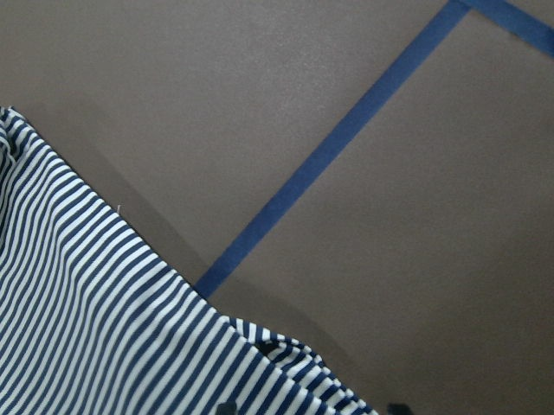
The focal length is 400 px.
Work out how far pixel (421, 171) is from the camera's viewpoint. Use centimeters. 17.0 centimeters.
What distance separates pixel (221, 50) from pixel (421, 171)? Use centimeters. 12.1 centimeters.
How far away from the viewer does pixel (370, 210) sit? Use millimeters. 174 millimeters.
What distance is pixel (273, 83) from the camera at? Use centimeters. 19.9 centimeters.
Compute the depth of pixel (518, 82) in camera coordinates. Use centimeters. 16.3 centimeters.
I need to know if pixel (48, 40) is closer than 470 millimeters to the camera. Yes.
